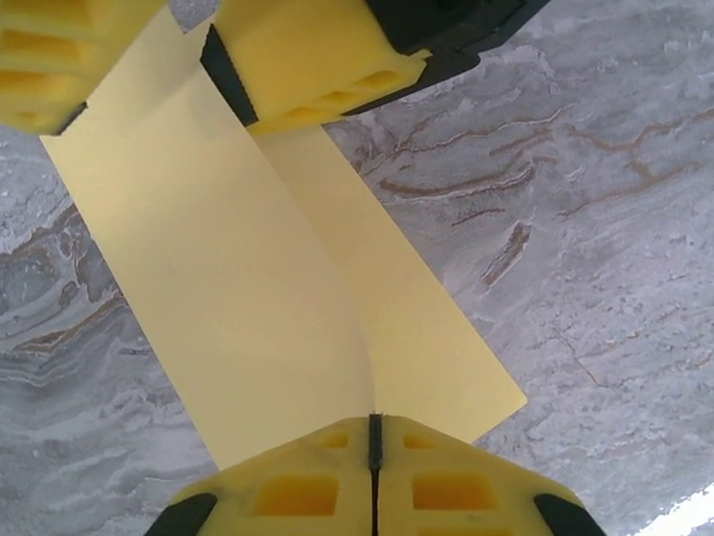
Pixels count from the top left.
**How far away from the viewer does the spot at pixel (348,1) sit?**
Its depth is about 9.3cm.

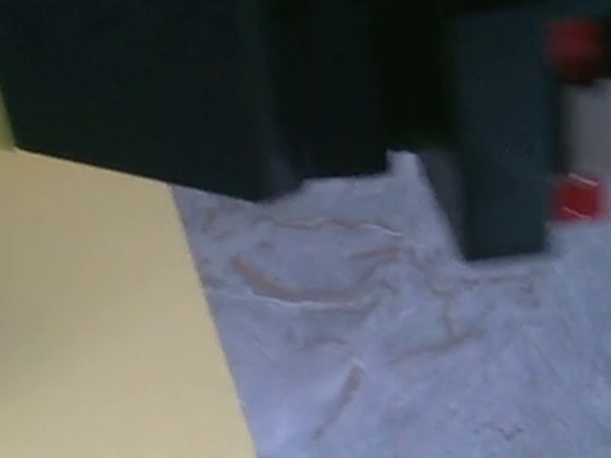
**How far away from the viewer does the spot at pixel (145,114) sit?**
Its depth is about 9.1cm.

